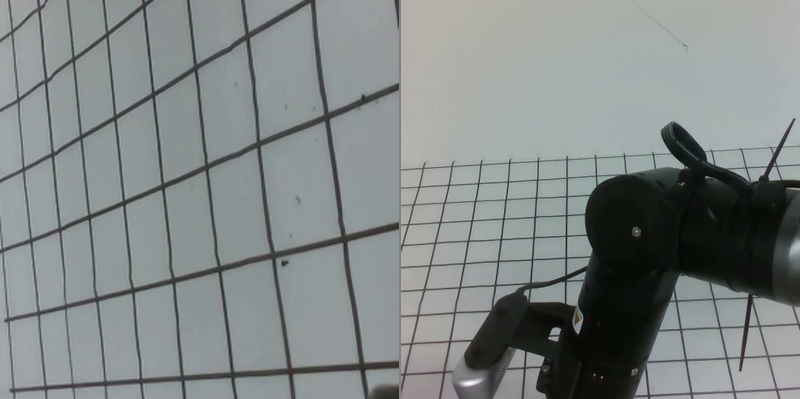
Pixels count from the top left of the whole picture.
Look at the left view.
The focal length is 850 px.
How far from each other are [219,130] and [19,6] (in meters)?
0.249

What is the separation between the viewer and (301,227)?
350 mm

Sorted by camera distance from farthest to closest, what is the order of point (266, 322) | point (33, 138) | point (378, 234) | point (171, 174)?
point (33, 138) > point (171, 174) > point (266, 322) > point (378, 234)

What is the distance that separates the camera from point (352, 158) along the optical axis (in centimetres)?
32.9

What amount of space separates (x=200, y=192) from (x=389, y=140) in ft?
0.378

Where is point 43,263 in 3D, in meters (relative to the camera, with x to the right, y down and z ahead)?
(-0.100, 0.041, 0.543)

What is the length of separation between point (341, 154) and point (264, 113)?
0.050 meters

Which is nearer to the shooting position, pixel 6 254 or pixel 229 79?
pixel 229 79

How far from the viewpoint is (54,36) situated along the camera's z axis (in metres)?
0.539

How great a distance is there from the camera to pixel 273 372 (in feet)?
1.182

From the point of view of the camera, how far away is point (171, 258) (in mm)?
425

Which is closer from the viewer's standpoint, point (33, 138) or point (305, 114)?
point (305, 114)

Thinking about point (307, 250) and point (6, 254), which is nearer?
point (307, 250)

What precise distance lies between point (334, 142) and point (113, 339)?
0.632 ft

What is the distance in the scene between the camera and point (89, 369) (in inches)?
19.30

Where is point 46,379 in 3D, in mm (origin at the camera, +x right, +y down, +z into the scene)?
(-97, 114, 533)

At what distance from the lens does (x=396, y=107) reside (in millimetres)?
313

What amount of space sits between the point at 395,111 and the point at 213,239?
11.6 centimetres

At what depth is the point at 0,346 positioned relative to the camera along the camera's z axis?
57.1cm

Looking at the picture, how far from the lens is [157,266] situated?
436 millimetres

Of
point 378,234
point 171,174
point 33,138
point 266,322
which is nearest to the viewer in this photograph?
point 378,234

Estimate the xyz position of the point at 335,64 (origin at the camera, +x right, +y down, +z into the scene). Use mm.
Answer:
(52, -52, 339)

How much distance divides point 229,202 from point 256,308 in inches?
1.98
